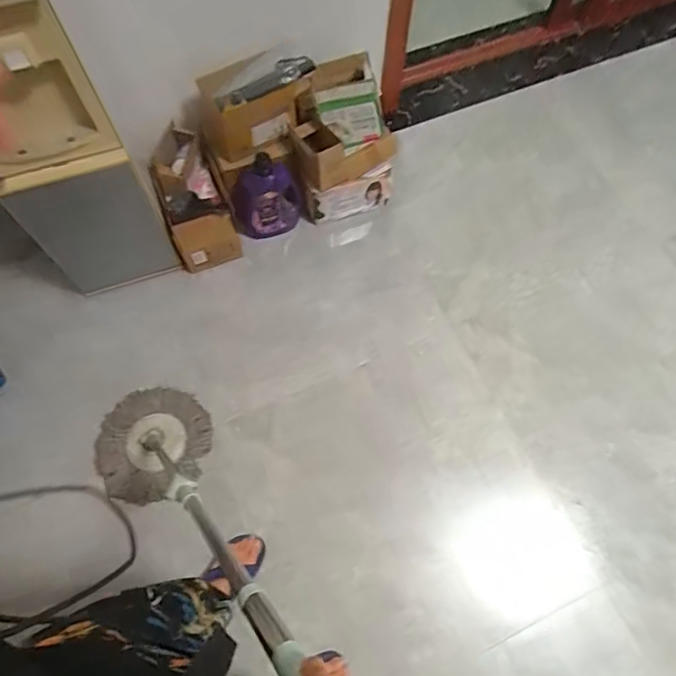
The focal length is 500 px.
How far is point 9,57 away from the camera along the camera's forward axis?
0.95 m

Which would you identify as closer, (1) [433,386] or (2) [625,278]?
(1) [433,386]

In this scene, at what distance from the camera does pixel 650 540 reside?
132.3 cm

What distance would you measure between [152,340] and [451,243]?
106.5 cm

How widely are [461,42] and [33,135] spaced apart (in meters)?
1.66

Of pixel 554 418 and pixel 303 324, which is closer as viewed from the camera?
pixel 554 418

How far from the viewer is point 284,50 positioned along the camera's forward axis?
1.43 metres

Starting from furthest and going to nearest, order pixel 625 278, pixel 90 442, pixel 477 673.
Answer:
pixel 625 278 > pixel 90 442 > pixel 477 673

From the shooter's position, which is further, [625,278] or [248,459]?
[625,278]

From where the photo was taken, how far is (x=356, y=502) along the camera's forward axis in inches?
53.48

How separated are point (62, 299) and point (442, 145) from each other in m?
1.49

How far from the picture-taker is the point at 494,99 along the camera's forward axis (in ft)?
6.40

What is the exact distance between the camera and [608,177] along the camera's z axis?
191.4 cm

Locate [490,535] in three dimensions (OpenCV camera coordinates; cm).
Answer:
(40.8, 52.9, 132.8)

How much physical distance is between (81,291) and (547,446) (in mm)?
1489

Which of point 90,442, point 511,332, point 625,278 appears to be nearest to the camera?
point 90,442

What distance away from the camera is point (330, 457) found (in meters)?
1.40

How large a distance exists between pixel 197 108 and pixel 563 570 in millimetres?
1607

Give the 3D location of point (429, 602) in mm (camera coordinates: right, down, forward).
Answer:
(232, 671, 1257)

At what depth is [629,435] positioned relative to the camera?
145.0 centimetres

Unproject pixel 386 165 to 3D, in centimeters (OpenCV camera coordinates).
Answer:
(15.3, -53.9, 155.1)

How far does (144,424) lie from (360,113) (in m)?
1.09

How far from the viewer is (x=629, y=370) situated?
1.52 meters
